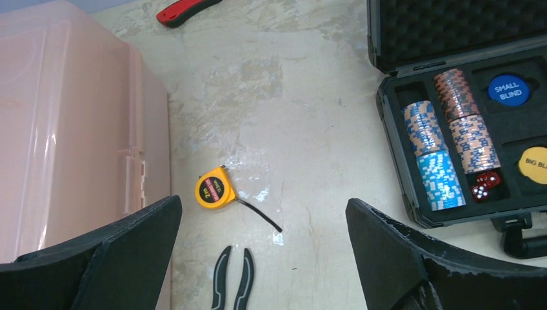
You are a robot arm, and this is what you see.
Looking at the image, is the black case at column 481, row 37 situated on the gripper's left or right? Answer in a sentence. The black case at column 481, row 37 lies to the gripper's right.
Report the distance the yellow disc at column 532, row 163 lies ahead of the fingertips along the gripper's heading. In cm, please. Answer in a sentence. Only counting the approach direction, the yellow disc at column 532, row 163 is forward of the fingertip plane by 14.6 cm.
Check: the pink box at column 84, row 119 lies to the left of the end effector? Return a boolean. true
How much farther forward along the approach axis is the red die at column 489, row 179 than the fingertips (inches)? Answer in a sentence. Looking down the gripper's axis, the fingertips are behind the red die at column 489, row 179 by 4.9 in.
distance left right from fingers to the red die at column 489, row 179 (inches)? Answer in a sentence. Measured left/right from the fingertips, the red die at column 489, row 179 sits 10.6 in right.
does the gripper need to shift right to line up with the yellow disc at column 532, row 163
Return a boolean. true
